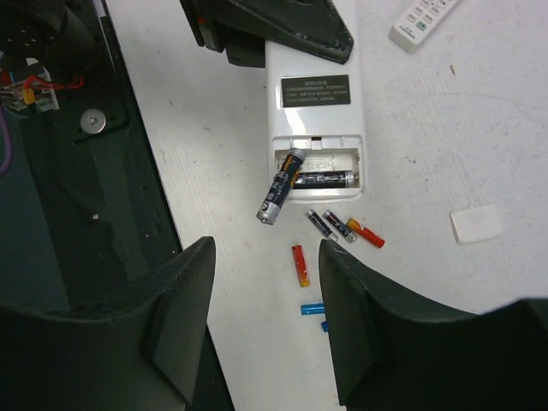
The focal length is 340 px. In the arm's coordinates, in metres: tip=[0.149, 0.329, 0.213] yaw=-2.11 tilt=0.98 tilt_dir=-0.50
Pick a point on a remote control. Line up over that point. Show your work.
Remote control: pixel (315, 118)
Spot straight below the gripper: (277, 244)
Gap right in the picture ≈ 0.024 m
Gap up in the picture ≈ 0.068 m
Picture right, in the arm's axes = (cos(yaw), sin(yaw)) = (cos(-2.11), sin(-2.11)) = (-0.513, -0.858)
Picture up, in the arm's axes = (-sin(yaw), cos(yaw)) = (0.858, -0.513)
Move = gap right × picture right + gap up × picture up = 0.024 × (-0.513, -0.858) + 0.068 × (0.858, -0.513) = (0.046, -0.055) m
Goal = tip + move = (0.149, 0.329) + (0.046, -0.055) = (0.195, 0.274) m
Length of the move = √(0.046² + (-0.055)²) = 0.072 m
Lined up already (within 0.02 m)? 0.072 ≥ 0.02, so no
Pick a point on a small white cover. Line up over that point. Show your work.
Small white cover: pixel (477, 223)
Spot straight below the gripper: (277, 244)
Gap right in the picture ≈ 0.209 m
Gap up in the picture ≈ 0.024 m
Picture right, in the arm's axes = (cos(yaw), sin(yaw)) = (cos(-2.11), sin(-2.11)) = (-0.513, -0.858)
Picture up, in the arm's axes = (-sin(yaw), cos(yaw)) = (0.858, -0.513)
Move = gap right × picture right + gap up × picture up = 0.209 × (-0.513, -0.858) + 0.024 × (0.858, -0.513) = (-0.087, -0.192) m
Goal = tip + move = (0.149, 0.329) + (-0.087, -0.192) = (0.062, 0.137) m
Length of the move = √((-0.087)² + (-0.192)²) = 0.211 m
Lined up already (within 0.02 m)? 0.211 ≥ 0.02, so no
